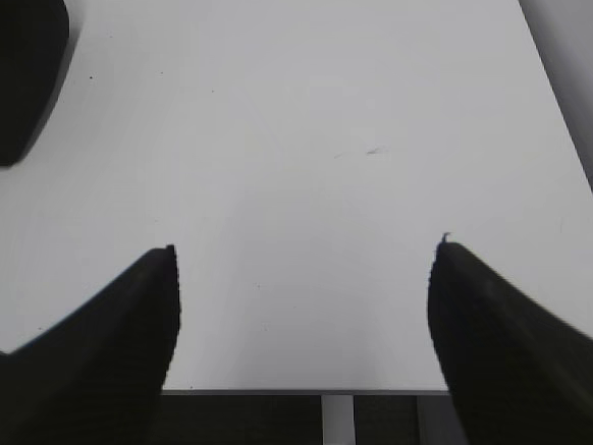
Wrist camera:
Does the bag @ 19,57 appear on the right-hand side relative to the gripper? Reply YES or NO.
NO.
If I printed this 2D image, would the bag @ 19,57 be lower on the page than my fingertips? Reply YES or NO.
NO.
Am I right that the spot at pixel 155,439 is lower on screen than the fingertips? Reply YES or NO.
YES.
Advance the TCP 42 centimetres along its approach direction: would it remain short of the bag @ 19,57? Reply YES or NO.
NO.
